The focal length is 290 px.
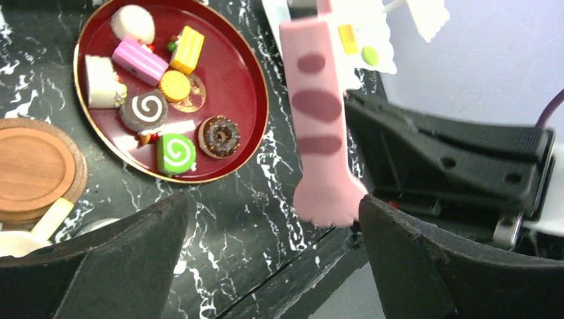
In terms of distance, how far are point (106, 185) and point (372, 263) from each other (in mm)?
369

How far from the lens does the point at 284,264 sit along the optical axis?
0.55 metres

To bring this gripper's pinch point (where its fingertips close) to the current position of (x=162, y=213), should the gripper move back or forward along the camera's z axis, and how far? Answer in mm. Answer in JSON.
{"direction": "back", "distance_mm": 34}

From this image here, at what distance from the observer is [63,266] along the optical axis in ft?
0.20

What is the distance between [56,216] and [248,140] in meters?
0.32

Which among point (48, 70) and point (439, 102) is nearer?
point (48, 70)

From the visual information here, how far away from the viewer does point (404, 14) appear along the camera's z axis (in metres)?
0.80

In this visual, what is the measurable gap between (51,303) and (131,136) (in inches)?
15.05

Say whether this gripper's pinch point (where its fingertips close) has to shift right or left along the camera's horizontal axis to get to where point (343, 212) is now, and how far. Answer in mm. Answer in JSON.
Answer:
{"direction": "right", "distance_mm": 42}

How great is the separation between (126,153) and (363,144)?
0.33 m

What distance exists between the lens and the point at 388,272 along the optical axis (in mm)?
110

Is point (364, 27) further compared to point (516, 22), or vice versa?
point (516, 22)

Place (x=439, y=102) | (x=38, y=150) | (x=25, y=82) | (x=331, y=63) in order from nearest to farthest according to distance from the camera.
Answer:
(x=331, y=63), (x=38, y=150), (x=25, y=82), (x=439, y=102)

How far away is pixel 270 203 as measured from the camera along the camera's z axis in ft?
1.79

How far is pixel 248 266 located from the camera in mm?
500

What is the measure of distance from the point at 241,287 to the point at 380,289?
1.362 ft

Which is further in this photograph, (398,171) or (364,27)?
(364,27)

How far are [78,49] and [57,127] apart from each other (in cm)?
10.1

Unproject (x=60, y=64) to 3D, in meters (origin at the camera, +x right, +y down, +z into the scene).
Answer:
(-0.277, -0.125, 0.364)

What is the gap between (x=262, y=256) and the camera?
0.52 m

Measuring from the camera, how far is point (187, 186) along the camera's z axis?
17.68 inches

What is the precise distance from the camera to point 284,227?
56.1 centimetres

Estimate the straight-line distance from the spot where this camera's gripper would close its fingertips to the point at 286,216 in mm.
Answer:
428

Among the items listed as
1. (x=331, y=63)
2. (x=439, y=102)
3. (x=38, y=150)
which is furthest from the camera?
(x=439, y=102)

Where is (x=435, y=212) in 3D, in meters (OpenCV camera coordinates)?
(0.107, 0.034, 0.193)

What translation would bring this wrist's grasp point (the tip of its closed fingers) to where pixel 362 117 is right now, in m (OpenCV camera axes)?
(0.062, -0.048, 0.048)

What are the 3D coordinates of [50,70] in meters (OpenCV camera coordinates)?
(-0.284, -0.116, 0.356)
